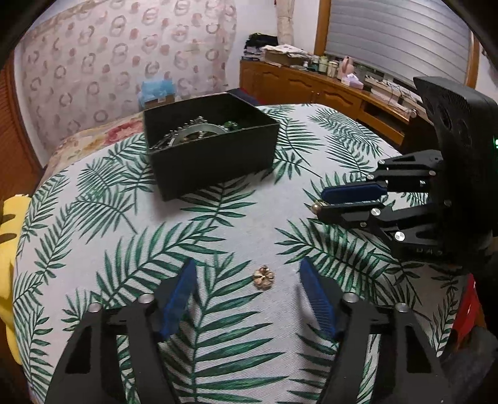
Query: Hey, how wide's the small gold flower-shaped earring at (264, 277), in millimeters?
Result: About 16 millimeters, judging by the image.
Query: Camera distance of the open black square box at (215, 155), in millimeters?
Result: That's 165 millimeters.
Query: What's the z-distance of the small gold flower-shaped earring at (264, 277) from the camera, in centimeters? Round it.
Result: Estimated at 13 centimeters.
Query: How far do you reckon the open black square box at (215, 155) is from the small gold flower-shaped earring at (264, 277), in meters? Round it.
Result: Somewhere around 0.11 meters.
